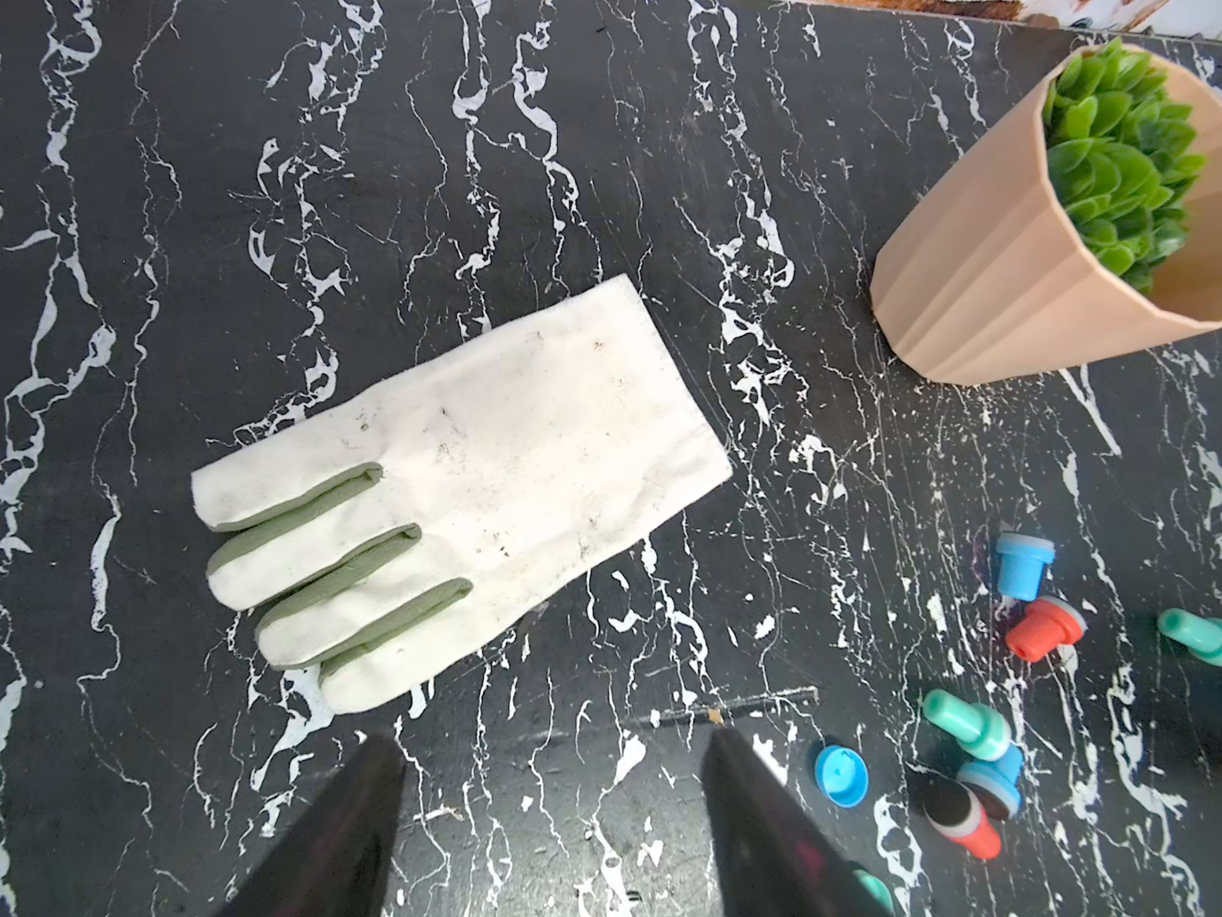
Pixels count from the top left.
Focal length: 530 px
(1) If the camera were level and pointing due north, would the green succulent be toward the west or east?
(A) east
(B) west
Solution: A
(2) If the white glove were nudged slightly rightward in the image, would it get farther sideways from the green succulent?
(A) no
(B) yes
Solution: A
(3) On a centred gripper, which side is a bumper pad against the plant pot at (997, 300) least needed, right or left?
(A) left
(B) right
Solution: A
(4) After mirroring the image top-to-bottom, which would appear higher, the green succulent or the white glove?
(A) the white glove
(B) the green succulent
Solution: A
(5) Reading the photo row by row from the bottom, which of the green succulent or the white glove would you reach first?
(A) the green succulent
(B) the white glove
Solution: B
